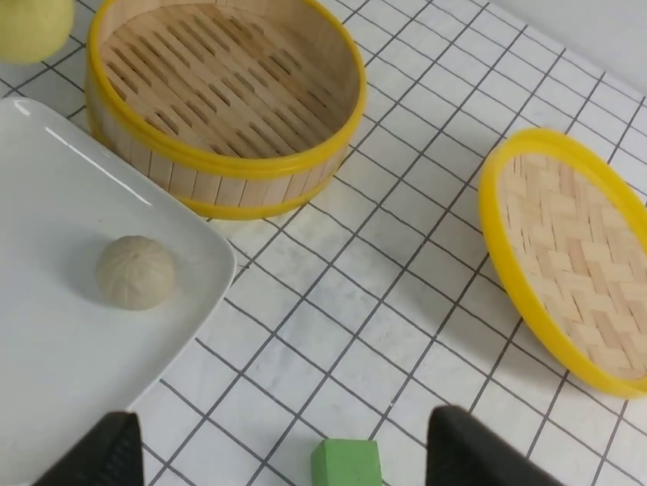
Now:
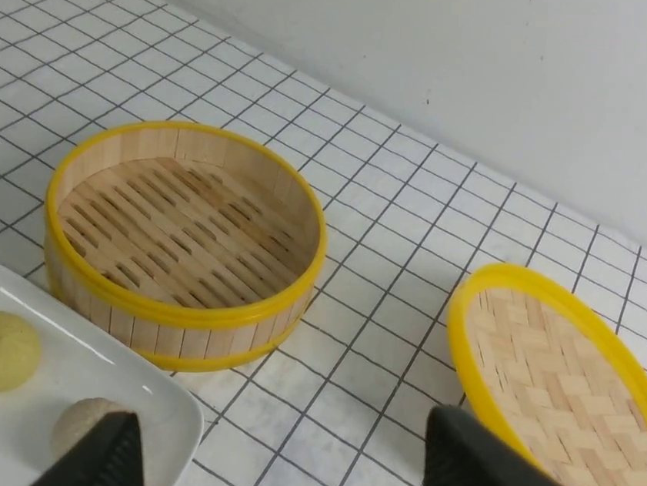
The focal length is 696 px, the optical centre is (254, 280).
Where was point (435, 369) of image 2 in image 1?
[462, 230]
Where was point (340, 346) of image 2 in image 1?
[370, 204]
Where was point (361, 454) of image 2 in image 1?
[382, 303]
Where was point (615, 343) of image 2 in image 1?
[643, 215]
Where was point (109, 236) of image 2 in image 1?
[149, 83]
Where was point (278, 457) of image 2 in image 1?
[304, 301]
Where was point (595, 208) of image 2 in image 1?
[642, 79]
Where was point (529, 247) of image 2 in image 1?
[570, 116]
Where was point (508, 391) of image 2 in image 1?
[530, 253]
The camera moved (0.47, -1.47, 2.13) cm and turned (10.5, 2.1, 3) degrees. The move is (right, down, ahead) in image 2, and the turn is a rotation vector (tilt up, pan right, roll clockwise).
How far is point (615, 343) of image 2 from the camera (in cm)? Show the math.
In image 1: (643, 215)
Lens distortion: small
Corrected for the turn = (643, 215) rotated by (-10.5, -2.1, -3) degrees = (609, 324)
Disparity in y = 324 − 343 = -19 px
Pixels from centre = 324 − 280 = 44 px
Depth = (focal length × move down − pixels from centre × move ahead) ÷ disparity = (696 × (-1.47) − 44 × 2.13) ÷ (-19) = (-1023.12 − 93.72) ÷ (-19) = -1116.84 ÷ (-19) = 58.8 cm
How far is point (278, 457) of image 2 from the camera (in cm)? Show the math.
In image 1: (304, 301)
Lens distortion: small
Corrected for the turn = (304, 301) rotated by (-10.5, -2.1, -3) degrees = (284, 429)
Disparity in y = 429 − 457 = -28 px
Pixels from centre = 429 − 280 = 149 px
Depth = (focal length × move down − pixels from centre × move ahead) ÷ disparity = (696 × (-1.47) − 149 × 2.13) ÷ (-28) = (-1023.12 − 317.37) ÷ (-28) = -1340.49 ÷ (-28) = 47.9 cm
